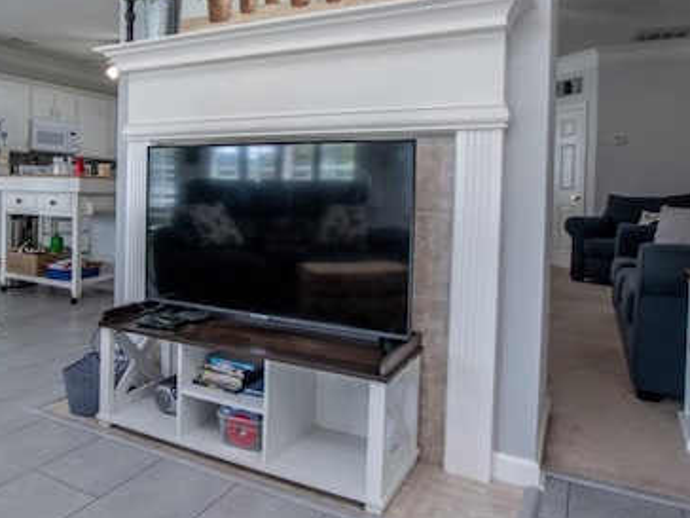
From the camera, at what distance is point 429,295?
1.98 m

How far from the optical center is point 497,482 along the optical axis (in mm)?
1974

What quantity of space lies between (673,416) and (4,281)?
4789 mm

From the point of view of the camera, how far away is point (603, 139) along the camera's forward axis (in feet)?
23.0

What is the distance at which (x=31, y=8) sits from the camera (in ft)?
15.0

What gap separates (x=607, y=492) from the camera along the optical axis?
2.00 metres

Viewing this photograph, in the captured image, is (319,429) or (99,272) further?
(99,272)

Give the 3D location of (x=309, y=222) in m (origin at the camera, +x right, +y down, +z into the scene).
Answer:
(-0.13, -0.13, 1.88)

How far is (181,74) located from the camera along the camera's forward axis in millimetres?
2220

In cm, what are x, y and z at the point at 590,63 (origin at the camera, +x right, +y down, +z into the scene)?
(292, -239, 698)

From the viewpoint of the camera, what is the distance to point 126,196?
236 cm

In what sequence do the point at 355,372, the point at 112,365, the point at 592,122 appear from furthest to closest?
the point at 592,122, the point at 112,365, the point at 355,372

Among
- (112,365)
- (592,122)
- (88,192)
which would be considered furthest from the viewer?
(592,122)

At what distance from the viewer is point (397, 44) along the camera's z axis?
1874mm

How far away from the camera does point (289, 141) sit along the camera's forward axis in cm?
193

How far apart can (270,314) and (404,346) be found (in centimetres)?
47

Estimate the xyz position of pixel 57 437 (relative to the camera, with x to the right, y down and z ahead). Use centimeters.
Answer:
(-109, 67, 204)

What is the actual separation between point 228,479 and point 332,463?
13.6 inches

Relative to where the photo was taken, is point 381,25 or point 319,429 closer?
point 381,25

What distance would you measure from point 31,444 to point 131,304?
0.62 meters

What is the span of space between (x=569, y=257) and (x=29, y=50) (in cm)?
699

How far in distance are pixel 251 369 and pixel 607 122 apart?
636 centimetres
